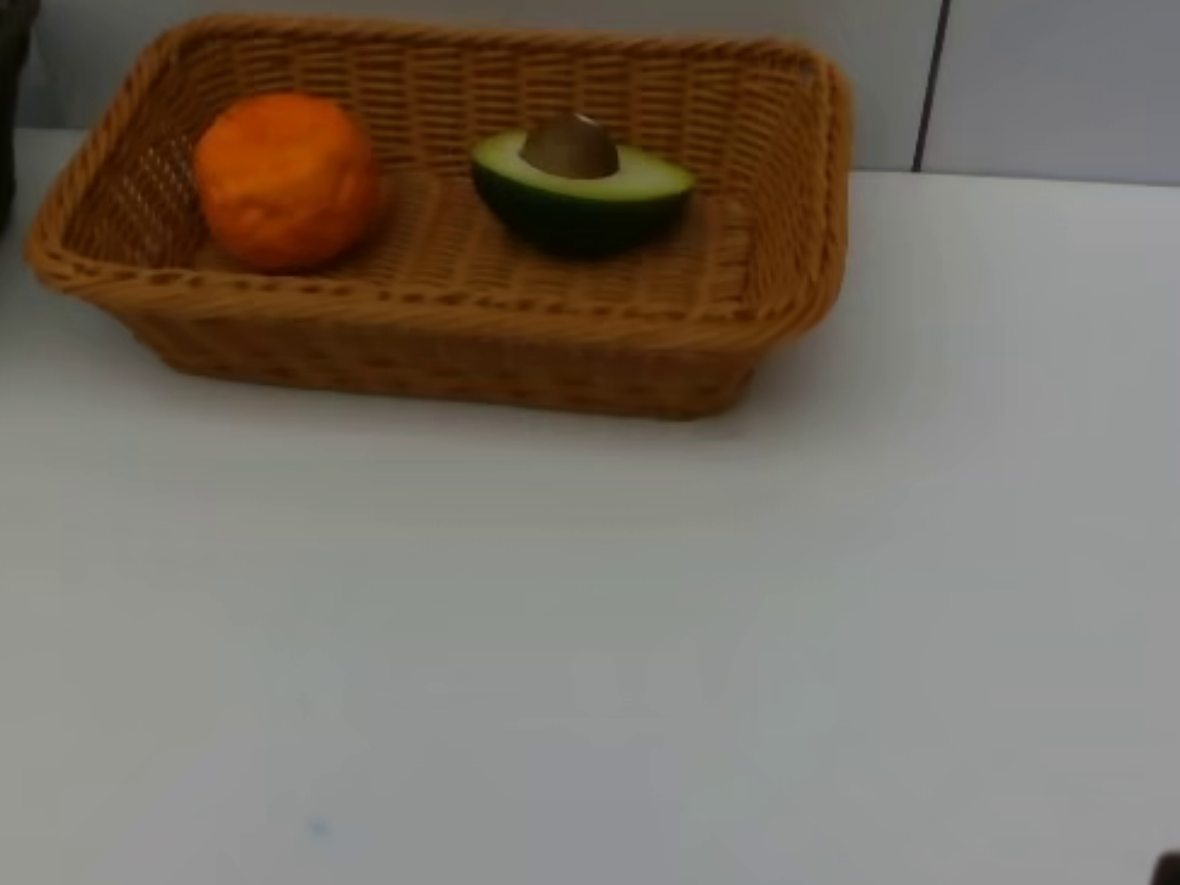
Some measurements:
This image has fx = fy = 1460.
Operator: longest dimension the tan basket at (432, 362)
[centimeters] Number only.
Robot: 29.5
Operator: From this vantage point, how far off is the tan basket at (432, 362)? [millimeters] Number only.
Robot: 536
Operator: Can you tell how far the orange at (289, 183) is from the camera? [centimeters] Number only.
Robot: 56.3
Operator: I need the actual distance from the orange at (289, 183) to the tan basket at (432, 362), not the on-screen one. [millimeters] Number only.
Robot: 96
